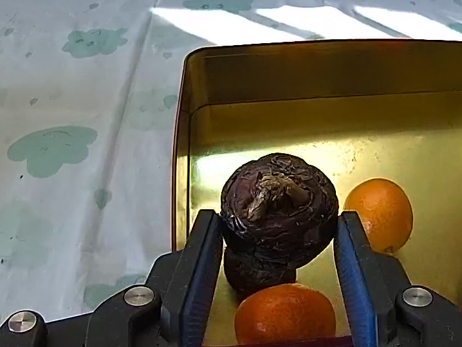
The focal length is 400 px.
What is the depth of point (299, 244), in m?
0.111
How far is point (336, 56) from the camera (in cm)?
25.6
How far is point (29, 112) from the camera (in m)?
0.262
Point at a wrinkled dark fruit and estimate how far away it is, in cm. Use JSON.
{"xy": [279, 206], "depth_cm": 11.0}
